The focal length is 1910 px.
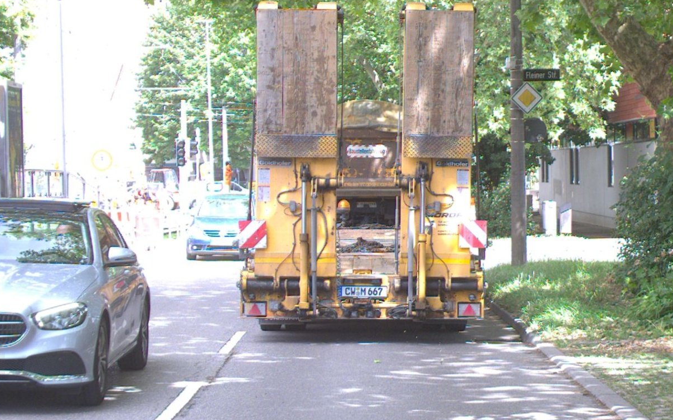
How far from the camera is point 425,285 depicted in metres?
19.4

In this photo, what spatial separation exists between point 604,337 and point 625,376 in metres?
3.17

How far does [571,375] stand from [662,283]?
5932mm

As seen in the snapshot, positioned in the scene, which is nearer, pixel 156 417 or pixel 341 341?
pixel 156 417

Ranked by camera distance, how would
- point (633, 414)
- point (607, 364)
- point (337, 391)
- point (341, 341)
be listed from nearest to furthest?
point (633, 414), point (337, 391), point (607, 364), point (341, 341)

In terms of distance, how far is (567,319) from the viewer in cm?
2040

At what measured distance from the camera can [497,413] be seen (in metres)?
13.9

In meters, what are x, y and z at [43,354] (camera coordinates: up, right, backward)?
(-1.02, -2.09, -13.69)

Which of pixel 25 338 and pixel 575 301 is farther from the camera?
pixel 575 301

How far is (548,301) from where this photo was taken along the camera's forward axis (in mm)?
23131

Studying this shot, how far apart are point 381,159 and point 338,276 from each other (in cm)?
1119

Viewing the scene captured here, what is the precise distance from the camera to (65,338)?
13729mm

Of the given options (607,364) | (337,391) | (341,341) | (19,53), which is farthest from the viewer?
(19,53)

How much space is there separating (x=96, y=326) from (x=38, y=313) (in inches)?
17.6

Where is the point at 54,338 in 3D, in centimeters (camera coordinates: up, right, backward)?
(-92, -202, -1377)

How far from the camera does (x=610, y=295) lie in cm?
2314

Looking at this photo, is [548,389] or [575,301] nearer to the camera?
[548,389]

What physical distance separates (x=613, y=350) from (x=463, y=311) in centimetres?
165

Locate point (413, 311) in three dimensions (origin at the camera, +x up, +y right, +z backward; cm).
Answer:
(-103, 78, -1950)

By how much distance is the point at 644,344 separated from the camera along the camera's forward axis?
18698 mm

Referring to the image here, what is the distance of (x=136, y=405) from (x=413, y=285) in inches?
221

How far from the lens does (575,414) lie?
1383 cm

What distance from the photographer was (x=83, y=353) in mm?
13806
